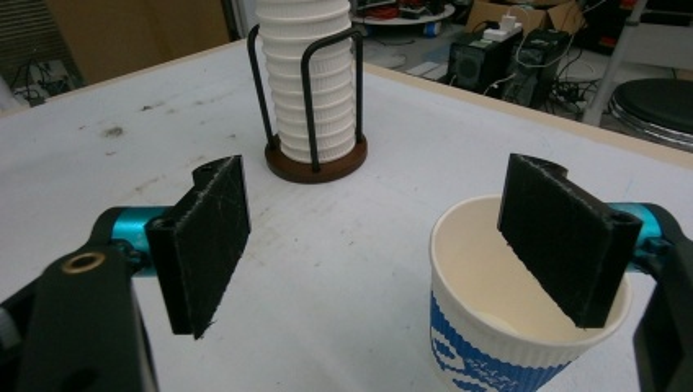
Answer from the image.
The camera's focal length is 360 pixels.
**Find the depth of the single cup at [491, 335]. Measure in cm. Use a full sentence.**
The z-distance from the camera to the single cup at [491, 335] is 12.9 centimeters.

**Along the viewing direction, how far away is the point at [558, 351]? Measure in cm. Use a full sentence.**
The camera sees the point at [558, 351] at a depth of 12.2 centimeters.

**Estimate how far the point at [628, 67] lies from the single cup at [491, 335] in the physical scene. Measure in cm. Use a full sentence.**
Between the single cup at [491, 335] and the point at [628, 67], the distance is 227.6 centimeters.

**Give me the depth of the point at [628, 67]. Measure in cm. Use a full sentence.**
The range from the camera to the point at [628, 67] is 179.5 centimeters.

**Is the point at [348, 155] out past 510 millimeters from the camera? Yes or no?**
no

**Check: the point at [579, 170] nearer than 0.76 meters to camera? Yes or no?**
yes

